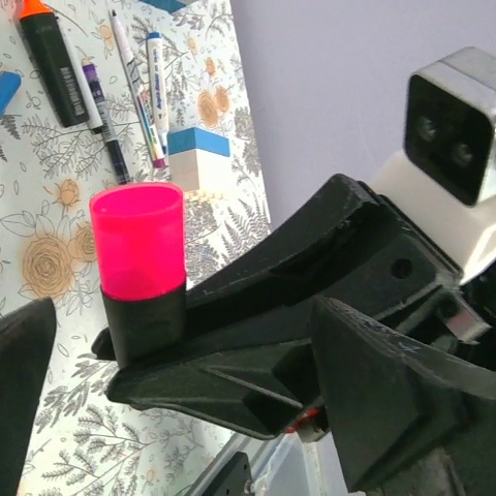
| gripper tip distance to the pink cap at pixel (138, 221) | 4.2 cm |
| gripper tip distance to the blue cap at pixel (4, 88) | 20.3 cm |
| gripper tip distance to the pen at pixel (111, 140) | 23.5 cm |
